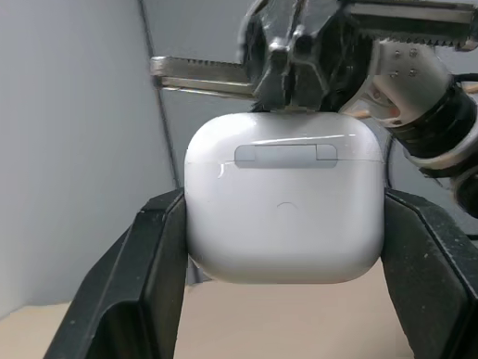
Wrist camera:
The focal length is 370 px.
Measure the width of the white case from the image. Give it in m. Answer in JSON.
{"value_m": 0.050}
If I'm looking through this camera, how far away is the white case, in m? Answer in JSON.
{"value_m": 0.092}
